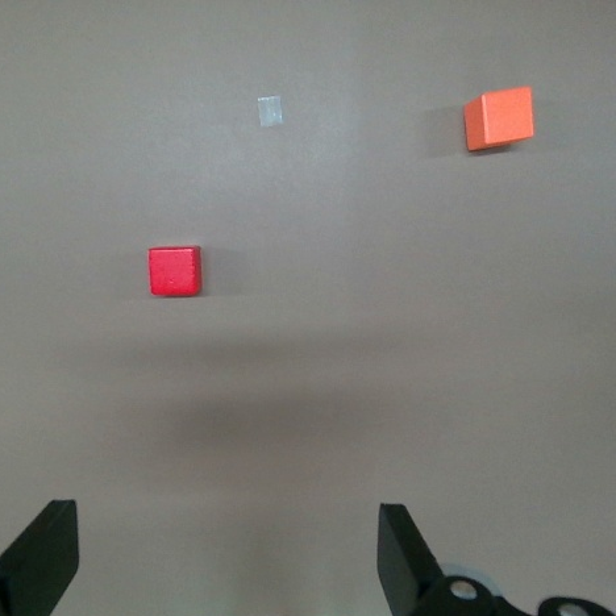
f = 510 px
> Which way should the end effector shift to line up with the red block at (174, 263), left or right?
left
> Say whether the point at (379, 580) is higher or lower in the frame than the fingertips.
lower
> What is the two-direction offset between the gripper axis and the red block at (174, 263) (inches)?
3.2 to the left; 3.5 up
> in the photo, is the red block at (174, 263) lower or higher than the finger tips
higher
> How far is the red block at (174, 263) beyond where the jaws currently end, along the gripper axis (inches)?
15.0
